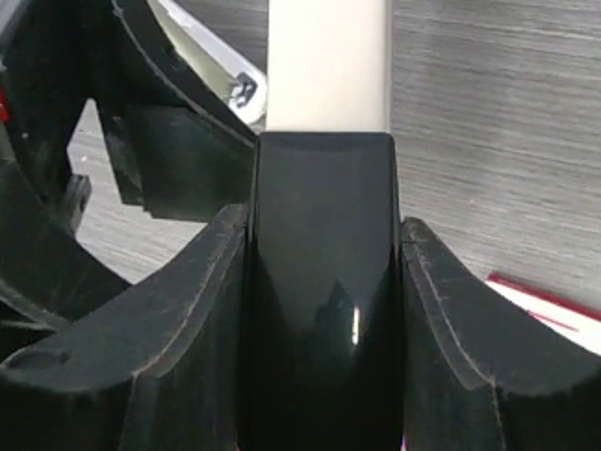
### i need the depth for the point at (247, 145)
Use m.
0.23m

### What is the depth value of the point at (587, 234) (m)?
0.31m

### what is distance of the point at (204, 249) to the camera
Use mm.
121mm

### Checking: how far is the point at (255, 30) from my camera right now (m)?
0.38m

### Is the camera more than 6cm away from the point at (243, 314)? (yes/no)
Yes

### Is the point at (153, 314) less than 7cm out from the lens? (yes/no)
No

